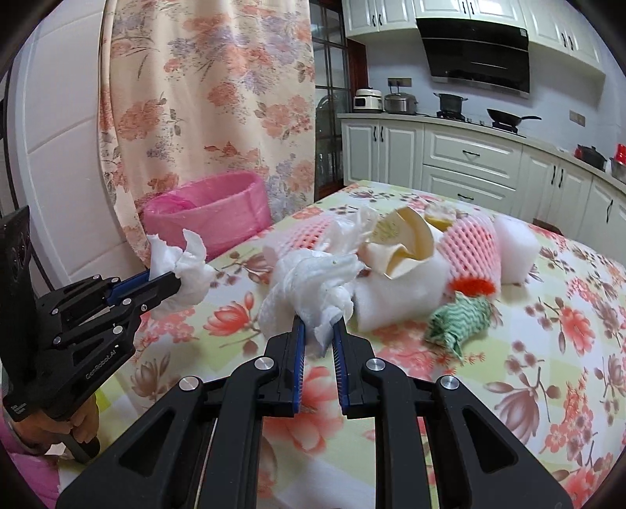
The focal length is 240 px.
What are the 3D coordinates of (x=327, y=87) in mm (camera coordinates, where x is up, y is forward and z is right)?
(1610, 1854, 119)

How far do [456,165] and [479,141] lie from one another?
262mm

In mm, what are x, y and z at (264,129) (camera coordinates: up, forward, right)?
(375, 616, -145)

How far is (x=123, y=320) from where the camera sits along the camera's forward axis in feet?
0.367

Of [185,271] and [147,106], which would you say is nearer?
[185,271]

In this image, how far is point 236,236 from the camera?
37.3 centimetres

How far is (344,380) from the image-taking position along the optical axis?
7.3cm

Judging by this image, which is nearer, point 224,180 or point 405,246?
point 405,246

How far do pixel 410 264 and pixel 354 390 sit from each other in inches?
5.75

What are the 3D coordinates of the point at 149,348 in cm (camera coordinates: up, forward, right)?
(-9.9, 20.9, -18.3)

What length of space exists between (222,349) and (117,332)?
4.83 inches

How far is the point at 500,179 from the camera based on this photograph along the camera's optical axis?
119.3 cm

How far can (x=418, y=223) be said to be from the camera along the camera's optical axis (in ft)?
0.638

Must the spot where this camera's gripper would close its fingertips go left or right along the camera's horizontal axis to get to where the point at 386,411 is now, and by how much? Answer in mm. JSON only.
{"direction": "right", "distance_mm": 18}

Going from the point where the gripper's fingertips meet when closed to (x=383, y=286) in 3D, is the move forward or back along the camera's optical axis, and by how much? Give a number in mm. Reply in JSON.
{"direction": "forward", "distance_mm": 73}

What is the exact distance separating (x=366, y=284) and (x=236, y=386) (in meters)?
0.174

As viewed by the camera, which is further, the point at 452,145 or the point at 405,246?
the point at 452,145

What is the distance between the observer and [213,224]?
33.8 cm

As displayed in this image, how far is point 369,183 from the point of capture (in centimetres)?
58.4

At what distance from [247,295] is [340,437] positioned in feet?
0.614

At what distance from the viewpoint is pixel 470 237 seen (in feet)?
0.705

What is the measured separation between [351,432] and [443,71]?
2.328 m

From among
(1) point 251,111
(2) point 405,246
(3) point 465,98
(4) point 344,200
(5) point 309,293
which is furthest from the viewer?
(3) point 465,98

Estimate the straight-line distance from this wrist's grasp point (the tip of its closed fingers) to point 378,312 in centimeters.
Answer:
9.4

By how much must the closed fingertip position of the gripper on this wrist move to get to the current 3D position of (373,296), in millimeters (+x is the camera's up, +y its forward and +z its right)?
(3, 80, 52)

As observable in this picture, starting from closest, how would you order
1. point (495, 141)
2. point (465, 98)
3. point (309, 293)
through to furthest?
point (309, 293) → point (495, 141) → point (465, 98)

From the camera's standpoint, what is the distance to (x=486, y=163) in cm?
121.9
